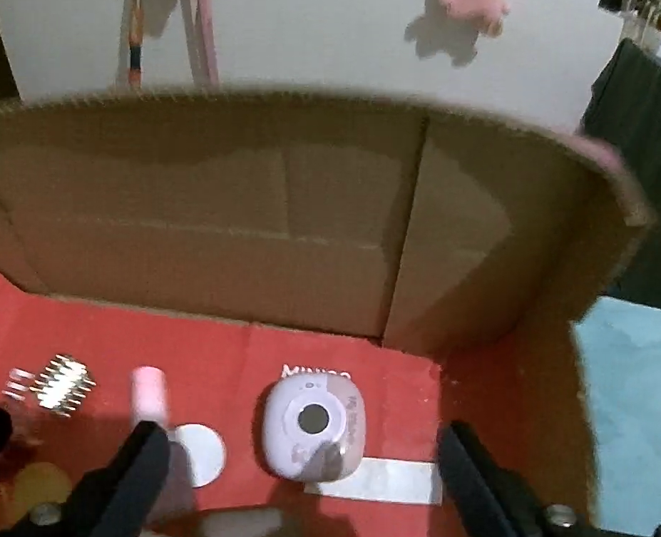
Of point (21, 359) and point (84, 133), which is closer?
point (84, 133)

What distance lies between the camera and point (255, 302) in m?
0.221

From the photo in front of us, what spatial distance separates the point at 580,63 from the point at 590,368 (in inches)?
42.67

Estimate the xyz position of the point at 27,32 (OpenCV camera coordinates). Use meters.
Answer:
(-0.932, -0.787, 0.990)

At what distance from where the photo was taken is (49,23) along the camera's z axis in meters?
0.977

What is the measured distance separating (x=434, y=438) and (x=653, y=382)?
6.71 inches

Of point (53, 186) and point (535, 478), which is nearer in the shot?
point (535, 478)

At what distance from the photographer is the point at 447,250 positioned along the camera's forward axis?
17.5 cm

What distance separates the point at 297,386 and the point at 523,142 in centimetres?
13.7

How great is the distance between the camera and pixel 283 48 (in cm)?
105.9

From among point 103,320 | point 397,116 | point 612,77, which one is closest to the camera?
point 397,116

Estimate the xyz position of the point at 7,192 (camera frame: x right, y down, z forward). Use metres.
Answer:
(-0.165, -0.044, 0.179)

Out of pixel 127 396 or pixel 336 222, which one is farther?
pixel 127 396

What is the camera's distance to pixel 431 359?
227mm

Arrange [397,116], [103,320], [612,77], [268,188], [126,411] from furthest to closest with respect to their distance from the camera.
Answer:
1. [612,77]
2. [103,320]
3. [126,411]
4. [268,188]
5. [397,116]

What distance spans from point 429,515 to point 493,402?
6.4 centimetres

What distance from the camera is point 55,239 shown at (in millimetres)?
203

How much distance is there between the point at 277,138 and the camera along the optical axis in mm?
149

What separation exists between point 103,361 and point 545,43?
1192 millimetres

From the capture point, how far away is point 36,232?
0.657 feet

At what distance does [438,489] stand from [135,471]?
149mm

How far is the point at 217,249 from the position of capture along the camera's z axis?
0.196m

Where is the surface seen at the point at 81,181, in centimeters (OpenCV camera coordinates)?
(-11.1, -4.2, 17.1)
